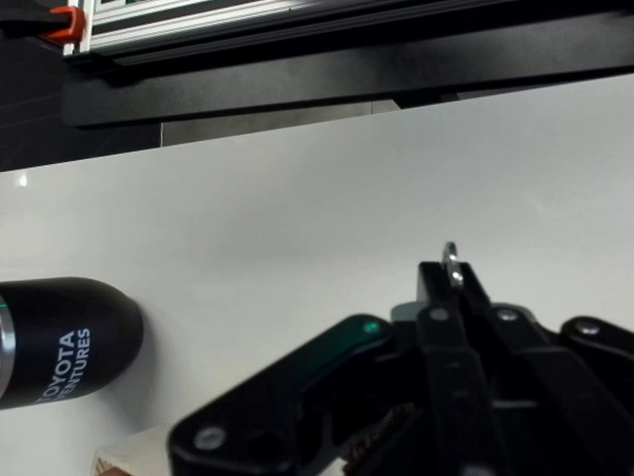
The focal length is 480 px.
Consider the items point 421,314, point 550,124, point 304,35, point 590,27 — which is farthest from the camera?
point 304,35

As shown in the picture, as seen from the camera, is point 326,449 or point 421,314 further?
point 421,314

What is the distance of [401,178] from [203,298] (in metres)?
0.179

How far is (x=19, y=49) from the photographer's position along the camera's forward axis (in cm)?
212.6

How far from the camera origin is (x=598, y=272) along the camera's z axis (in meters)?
0.254

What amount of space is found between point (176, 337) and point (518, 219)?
0.880 feet

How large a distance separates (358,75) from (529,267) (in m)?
0.201

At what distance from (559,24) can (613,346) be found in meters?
0.280

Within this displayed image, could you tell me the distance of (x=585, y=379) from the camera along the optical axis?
9.1 cm

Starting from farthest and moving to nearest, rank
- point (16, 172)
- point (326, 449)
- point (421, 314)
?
point (16, 172) → point (421, 314) → point (326, 449)

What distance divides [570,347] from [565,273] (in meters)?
0.170

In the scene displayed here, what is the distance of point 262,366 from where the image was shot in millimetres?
350

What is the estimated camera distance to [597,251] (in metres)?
0.255

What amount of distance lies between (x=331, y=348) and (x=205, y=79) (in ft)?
1.291

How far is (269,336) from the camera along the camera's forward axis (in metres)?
0.349

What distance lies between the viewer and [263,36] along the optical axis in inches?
16.17

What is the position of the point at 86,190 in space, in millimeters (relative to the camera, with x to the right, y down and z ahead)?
(-206, -43, 456)

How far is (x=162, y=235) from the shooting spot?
407 millimetres

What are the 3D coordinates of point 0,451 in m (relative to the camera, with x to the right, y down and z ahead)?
(-0.294, 0.199, 0.477)

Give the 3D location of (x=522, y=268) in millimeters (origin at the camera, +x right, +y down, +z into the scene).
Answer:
(119, 18, 273)

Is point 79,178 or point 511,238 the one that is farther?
point 79,178

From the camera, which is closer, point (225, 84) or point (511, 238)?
point (511, 238)

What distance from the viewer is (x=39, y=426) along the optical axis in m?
0.454
